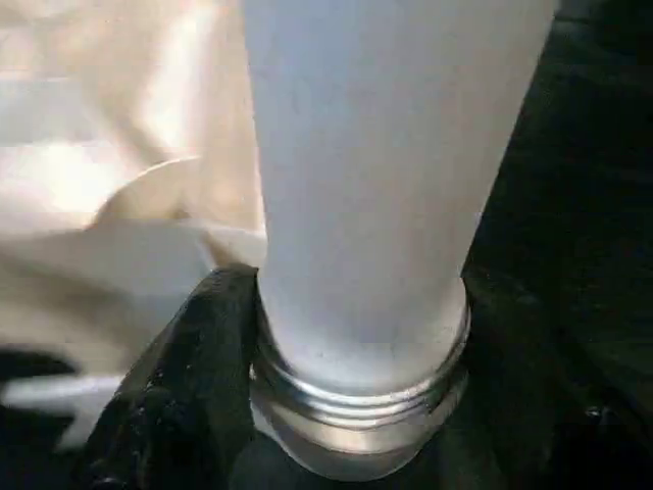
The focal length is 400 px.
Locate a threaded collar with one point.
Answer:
[357,410]

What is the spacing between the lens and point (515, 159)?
0.854 feet

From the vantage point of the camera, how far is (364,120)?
0.182ft

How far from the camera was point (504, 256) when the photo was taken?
197 millimetres

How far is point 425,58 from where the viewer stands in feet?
0.165

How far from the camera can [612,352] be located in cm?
16.1

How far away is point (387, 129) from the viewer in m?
0.056

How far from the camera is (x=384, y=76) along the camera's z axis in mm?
52

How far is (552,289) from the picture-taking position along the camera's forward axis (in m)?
0.183
